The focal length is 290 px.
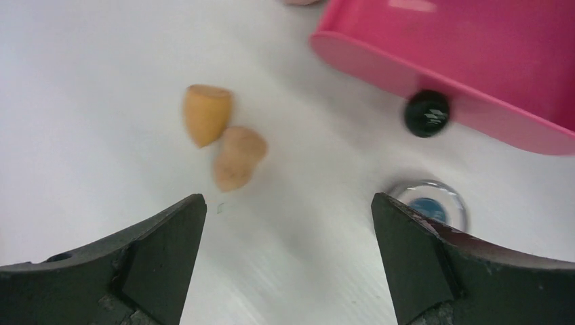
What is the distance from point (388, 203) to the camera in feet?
0.415

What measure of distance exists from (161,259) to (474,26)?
9.86 inches

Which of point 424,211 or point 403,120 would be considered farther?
point 424,211

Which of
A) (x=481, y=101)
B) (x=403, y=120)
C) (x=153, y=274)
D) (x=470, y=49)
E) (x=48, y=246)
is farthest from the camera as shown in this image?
(x=48, y=246)

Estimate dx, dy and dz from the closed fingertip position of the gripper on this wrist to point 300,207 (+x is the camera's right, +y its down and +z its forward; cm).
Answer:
(0.9, 2.0, 10.6)

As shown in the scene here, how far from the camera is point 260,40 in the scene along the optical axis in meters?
0.283

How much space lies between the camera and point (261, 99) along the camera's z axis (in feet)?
0.894

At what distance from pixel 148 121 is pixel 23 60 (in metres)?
0.144

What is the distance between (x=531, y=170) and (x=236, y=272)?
273 mm

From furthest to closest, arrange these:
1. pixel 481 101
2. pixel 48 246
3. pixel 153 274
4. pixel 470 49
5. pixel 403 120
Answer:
1. pixel 48 246
2. pixel 470 49
3. pixel 403 120
4. pixel 481 101
5. pixel 153 274

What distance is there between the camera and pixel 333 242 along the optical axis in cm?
24.9

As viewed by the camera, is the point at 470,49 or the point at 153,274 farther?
the point at 470,49

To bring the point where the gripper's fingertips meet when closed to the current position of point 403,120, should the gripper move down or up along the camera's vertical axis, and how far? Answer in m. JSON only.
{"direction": "up", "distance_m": 0.046}

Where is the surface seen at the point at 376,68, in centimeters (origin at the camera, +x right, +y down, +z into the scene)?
(5.4, -6.0, 18.5)

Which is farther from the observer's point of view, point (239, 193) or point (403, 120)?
point (239, 193)

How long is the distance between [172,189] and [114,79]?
4.87 inches

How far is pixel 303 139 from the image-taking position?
265 mm

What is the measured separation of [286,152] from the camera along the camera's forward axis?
263mm

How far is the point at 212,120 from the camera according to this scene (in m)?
0.239

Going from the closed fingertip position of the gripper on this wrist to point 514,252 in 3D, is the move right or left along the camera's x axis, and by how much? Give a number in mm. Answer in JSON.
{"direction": "right", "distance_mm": 61}

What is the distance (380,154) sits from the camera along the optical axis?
26.2cm

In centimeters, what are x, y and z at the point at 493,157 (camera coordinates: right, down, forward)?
(18.0, -0.5, 26.0)

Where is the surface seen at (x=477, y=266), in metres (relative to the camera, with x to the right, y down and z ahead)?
(0.043, 0.024, 0.067)

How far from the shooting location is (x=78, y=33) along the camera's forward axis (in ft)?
0.946

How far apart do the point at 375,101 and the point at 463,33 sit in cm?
8.4

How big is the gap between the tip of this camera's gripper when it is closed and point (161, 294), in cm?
7.1

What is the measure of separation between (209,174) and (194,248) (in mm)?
136
